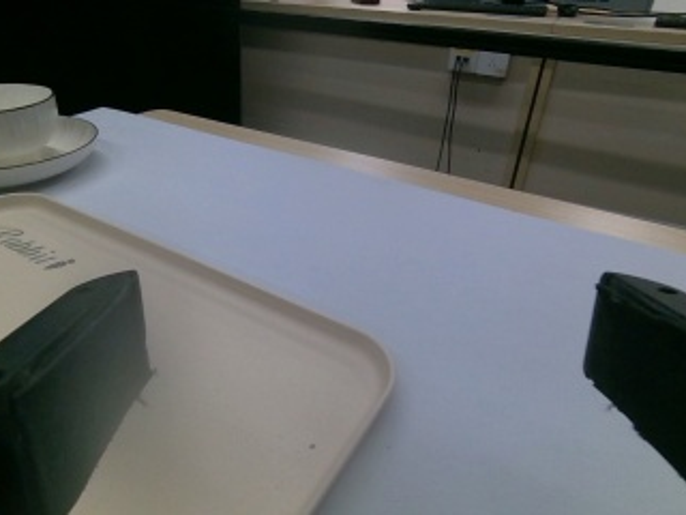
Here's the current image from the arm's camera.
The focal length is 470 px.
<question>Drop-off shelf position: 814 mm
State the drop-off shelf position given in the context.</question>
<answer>814 mm</answer>
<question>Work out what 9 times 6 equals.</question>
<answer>54</answer>
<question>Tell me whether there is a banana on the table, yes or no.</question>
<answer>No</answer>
<question>Please tell me the depth of the tray seen at (245, 395) as seen from the camera.</question>
<answer>Measured from the camera, the tray seen at (245, 395) is 9.2 in away.</answer>
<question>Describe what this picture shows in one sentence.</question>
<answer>A beige tray and a white cup on a saucer sit on a pale table, with two dark gripper fingers in the foreground and a wall socket with cables in the background.</answer>
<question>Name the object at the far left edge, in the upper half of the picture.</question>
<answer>A white cup on a saucer</answer>
